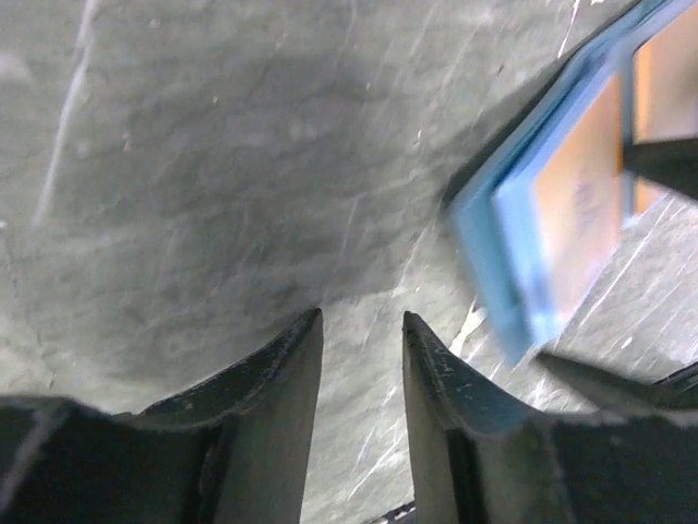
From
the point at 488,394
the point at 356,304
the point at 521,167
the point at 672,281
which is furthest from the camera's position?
the point at 672,281

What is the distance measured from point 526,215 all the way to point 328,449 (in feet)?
0.406

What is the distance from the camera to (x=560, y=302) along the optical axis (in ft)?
0.592

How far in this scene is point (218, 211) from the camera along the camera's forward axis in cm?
11.8

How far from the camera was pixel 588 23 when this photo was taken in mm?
145

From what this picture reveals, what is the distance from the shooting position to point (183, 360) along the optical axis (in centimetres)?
13.6

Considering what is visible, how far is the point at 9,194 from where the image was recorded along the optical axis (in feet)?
0.314

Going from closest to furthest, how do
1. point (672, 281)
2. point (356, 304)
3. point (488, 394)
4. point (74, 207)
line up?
1. point (488, 394)
2. point (74, 207)
3. point (356, 304)
4. point (672, 281)

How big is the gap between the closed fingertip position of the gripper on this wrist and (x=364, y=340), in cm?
2.4

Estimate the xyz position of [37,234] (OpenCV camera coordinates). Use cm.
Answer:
(-6.5, -0.6, 10.2)

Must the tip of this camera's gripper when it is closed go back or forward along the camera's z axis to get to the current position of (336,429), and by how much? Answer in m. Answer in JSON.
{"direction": "forward", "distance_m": 0.042}

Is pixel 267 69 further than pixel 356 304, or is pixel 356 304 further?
pixel 356 304

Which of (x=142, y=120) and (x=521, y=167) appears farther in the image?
(x=521, y=167)

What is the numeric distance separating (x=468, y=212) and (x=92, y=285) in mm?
105

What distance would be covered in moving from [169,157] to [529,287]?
121 mm

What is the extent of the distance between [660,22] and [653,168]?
51 mm

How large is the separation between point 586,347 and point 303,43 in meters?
0.251

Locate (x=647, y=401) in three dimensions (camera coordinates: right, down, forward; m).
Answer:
(0.084, 0.039, 0.126)

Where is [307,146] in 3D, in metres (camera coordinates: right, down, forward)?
(-0.010, -0.029, 0.121)

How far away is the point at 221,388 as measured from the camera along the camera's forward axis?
8.6 cm

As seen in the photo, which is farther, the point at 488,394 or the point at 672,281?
the point at 672,281

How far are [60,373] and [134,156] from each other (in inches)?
2.32

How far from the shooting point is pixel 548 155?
13.9 centimetres

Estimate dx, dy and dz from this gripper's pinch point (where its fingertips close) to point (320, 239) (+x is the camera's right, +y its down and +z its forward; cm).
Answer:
(-1.2, -2.5, -1.1)

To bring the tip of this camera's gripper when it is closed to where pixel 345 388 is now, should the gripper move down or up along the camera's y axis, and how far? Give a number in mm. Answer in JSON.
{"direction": "down", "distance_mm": 30}

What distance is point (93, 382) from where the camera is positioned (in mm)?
126

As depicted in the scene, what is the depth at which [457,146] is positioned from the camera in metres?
0.145
